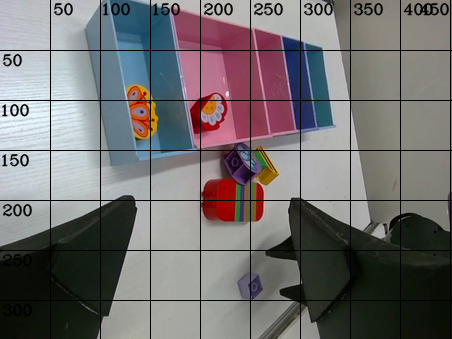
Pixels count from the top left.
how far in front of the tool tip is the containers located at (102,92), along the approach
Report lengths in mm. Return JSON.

{"estimate_mm": 187}

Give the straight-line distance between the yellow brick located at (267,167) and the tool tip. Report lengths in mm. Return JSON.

{"estimate_mm": 312}

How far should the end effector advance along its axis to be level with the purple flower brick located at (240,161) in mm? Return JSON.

{"estimate_mm": 199}

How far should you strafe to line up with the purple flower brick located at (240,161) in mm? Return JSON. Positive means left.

{"left_mm": -34}

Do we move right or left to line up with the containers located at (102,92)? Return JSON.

{"estimate": "left"}

